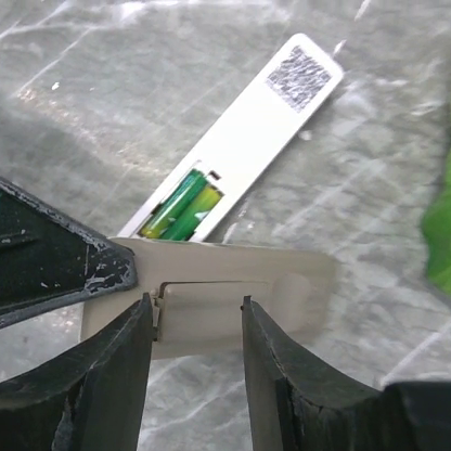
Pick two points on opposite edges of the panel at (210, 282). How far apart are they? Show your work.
Actual size ~ 4.5 cm
Edge pixels: (205, 353), (213, 243)
Apparent size = sqrt((213 - 205)**2 + (353 - 243)**2) = 110 px
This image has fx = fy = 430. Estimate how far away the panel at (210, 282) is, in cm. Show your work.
Distance from the camera = focal length * actual size / apparent size = 430 * 4.5 / 110 = 17.6 cm
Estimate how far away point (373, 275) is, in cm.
24.7
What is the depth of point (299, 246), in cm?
24.4
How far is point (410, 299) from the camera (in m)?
0.248
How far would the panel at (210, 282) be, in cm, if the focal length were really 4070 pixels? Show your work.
Distance from the camera = focal length * actual size / apparent size = 4070 * 4.5 / 110 = 166.5 cm
